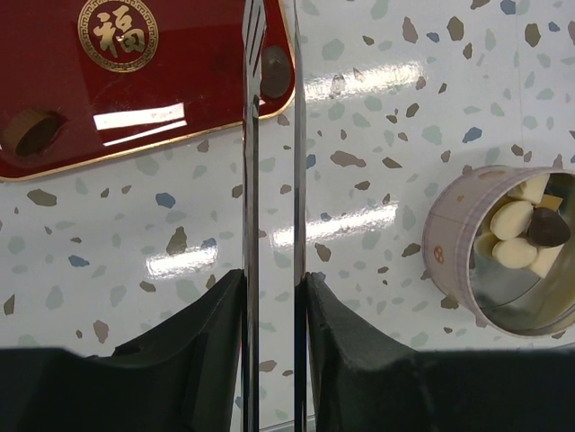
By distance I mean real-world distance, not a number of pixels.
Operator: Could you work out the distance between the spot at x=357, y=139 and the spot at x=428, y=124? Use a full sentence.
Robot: The direct distance between the spot at x=357, y=139 and the spot at x=428, y=124 works out to 0.064 meters.
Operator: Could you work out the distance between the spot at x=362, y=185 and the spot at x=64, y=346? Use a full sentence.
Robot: The direct distance between the spot at x=362, y=185 and the spot at x=64, y=346 works out to 0.287 meters.
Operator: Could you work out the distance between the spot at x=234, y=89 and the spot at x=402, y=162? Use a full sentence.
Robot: The direct distance between the spot at x=234, y=89 and the spot at x=402, y=162 works out to 0.152 meters.
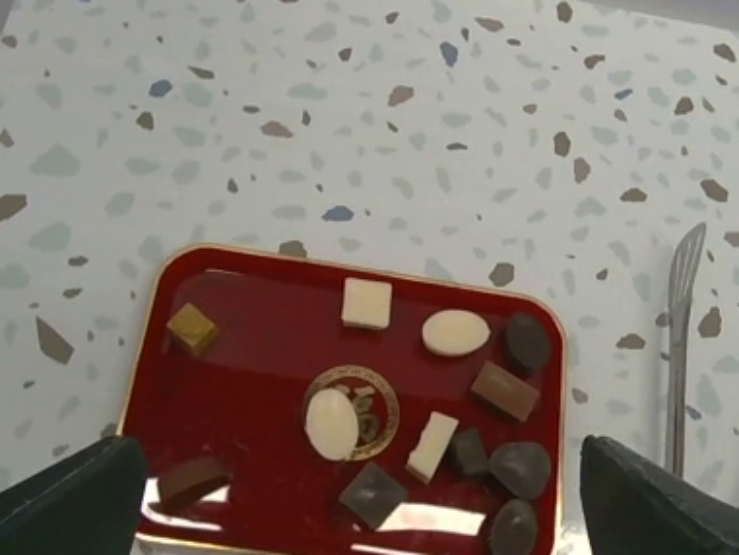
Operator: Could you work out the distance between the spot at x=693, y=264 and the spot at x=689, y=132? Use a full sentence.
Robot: The direct distance between the spot at x=693, y=264 and the spot at x=689, y=132 works out to 0.107 meters.
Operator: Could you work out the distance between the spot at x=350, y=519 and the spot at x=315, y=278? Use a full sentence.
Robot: The direct distance between the spot at x=350, y=519 and the spot at x=315, y=278 works out to 0.142 meters.
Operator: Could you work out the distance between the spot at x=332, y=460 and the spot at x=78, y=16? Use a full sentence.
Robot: The direct distance between the spot at x=332, y=460 and the spot at x=78, y=16 works out to 0.343 meters.
